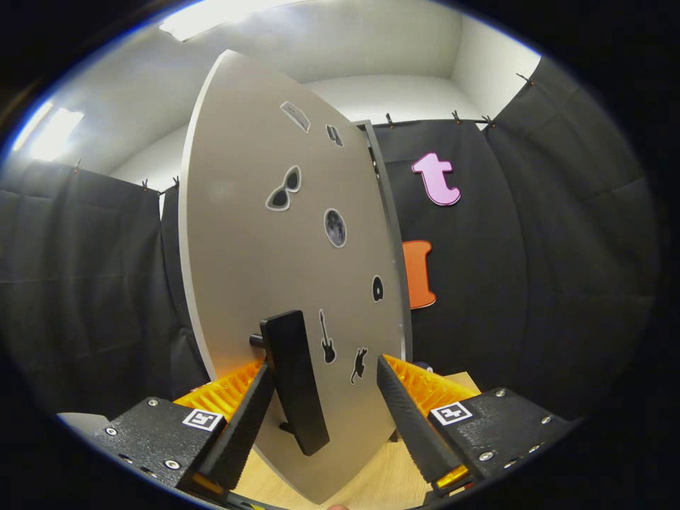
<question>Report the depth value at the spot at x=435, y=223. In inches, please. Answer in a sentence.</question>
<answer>The depth is 32.3 in.</answer>
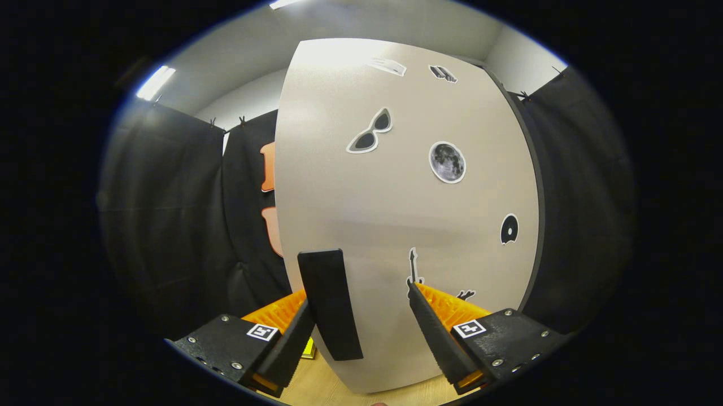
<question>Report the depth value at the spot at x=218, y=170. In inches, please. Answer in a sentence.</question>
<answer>The depth is 33.3 in.</answer>
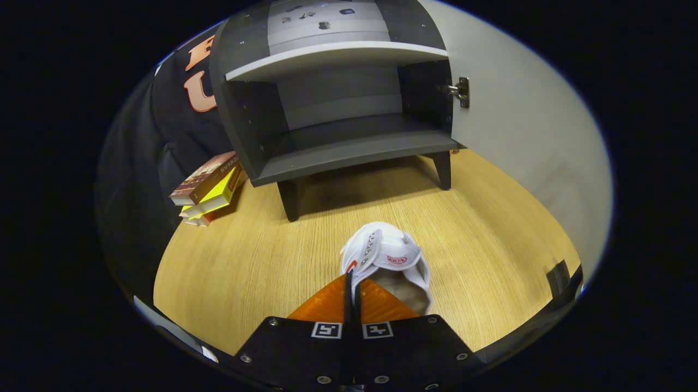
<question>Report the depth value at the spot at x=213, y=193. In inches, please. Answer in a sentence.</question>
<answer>The depth is 13.1 in.</answer>
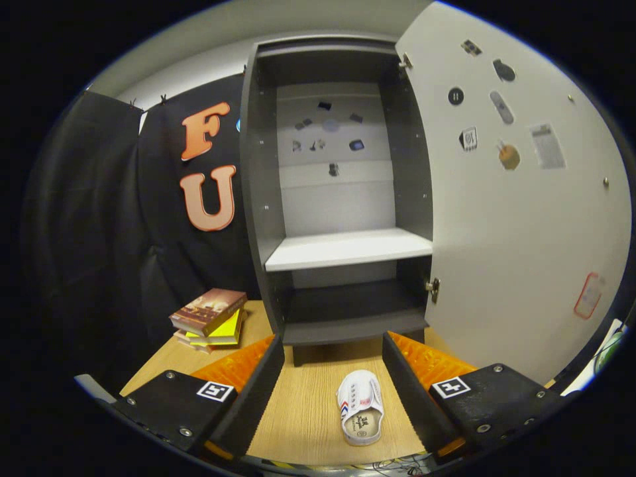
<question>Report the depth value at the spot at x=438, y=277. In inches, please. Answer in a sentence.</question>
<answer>The depth is 14.2 in.</answer>
